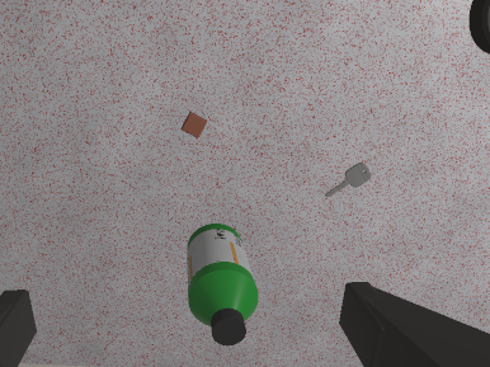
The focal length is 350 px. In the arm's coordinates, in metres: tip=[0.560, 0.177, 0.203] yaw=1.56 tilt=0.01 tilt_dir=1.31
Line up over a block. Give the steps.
Block: pixel (194, 125)
Going straight down, the gripper lands at: (184, 129)
Offset right in the picture: about 0.011 m
Offset up in the picture: about 0.007 m
Picture right, in the arm's axes = (cos(yaw), sin(yaw)) = (cos(1.56), sin(1.56)) = (0.011, 1.000)
Picture up, in the arm's axes = (-sin(yaw), cos(yaw)) = (-1.000, 0.011)
Move = offset right * picture right + offset up * picture up = 0.011 * (0.011, 1.000) + 0.007 * (-1.000, 0.011) = (-0.007, 0.011) m
Target = tip + move = (0.560, 0.177) + (-0.007, 0.011) = (0.553, 0.188) m
Distance to move = sqrt((-0.007)^2 + 0.011^2) = 0.013 m
Lined up before the move (within 0.02 m)? 0.013 < 0.02, so yes
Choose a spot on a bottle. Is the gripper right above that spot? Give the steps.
Bottle: pixel (220, 282)
Going straight down, the gripper lands at: (184, 129)
Offset right in the picture: about 0.030 m
Offset up in the picture: about -0.121 m
Picture right, in the arm's axes = (cos(yaw), sin(yaw)) = (cos(1.56), sin(1.56)) = (0.011, 1.000)
Picture up, in the arm's axes = (-sin(yaw), cos(yaw)) = (-1.000, 0.011)
Move = offset right * picture right + offset up * picture up = 0.030 * (0.011, 1.000) + (-0.121) * (-1.000, 0.011) = (0.121, 0.029) m
Target = tip + move = (0.560, 0.177) + (0.121, 0.029) = (0.681, 0.206) m
Distance to move = sqrt(0.121^2 + 0.029^2) = 0.124 m
Lined up (within 0.02 m)? 0.124 >= 0.02, so no
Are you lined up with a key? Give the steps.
Key: pixel (353, 178)
Going straight down, the gripper lands at: (184, 129)
Offset right in the picture: about 0.194 m
Offset up in the picture: about -0.058 m
Picture right, in the arm's axes = (cos(yaw), sin(yaw)) = (cos(1.56), sin(1.56)) = (0.011, 1.000)
Picture up, in the arm's axes = (-sin(yaw), cos(yaw)) = (-1.000, 0.011)
Move = offset right * picture right + offset up * picture up = 0.194 * (0.011, 1.000) + (-0.058) * (-1.000, 0.011) = (0.060, 0.193) m
Target = tip + move = (0.560, 0.177) + (0.060, 0.193) = (0.620, 0.370) m
Distance to move = sqrt(0.060^2 + 0.193^2) = 0.202 m
Lined up (within 0.02 m)? 0.202 >= 0.02, so no
